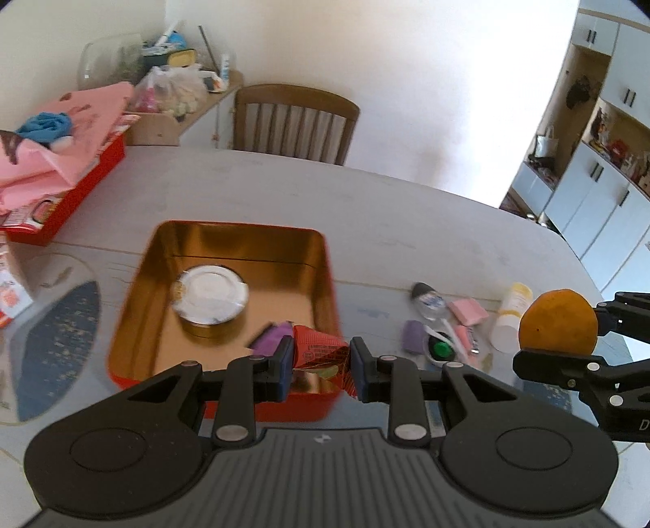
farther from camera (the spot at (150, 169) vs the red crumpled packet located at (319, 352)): The spot at (150, 169).
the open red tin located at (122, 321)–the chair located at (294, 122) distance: 1.033 m.
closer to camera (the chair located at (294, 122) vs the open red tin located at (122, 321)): The open red tin.
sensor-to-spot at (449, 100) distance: 1.000 m.
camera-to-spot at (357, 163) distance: 1.223 m.
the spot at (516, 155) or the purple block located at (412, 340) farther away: The spot at (516, 155).
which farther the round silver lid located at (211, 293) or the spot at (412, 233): The spot at (412, 233).
